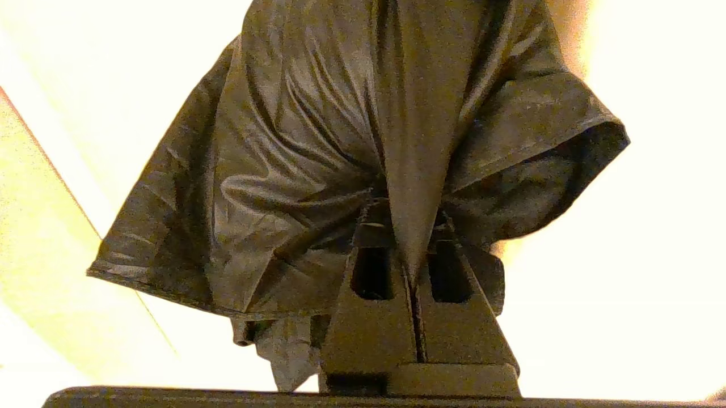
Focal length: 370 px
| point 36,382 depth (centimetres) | 74 |
